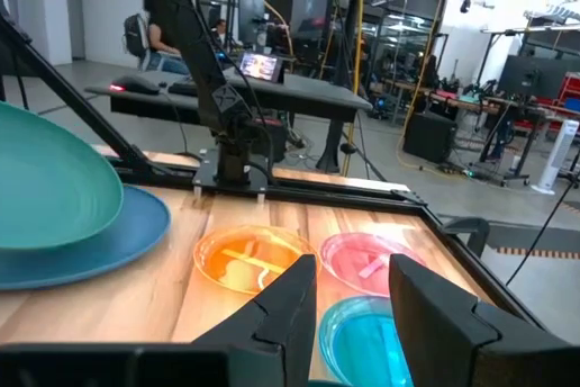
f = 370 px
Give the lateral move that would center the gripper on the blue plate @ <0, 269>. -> 32.9 centimeters to the left, roughly.
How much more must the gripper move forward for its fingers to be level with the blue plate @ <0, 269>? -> 21.3 centimeters along the approach axis.
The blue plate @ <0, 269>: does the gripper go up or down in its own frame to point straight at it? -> Move down.
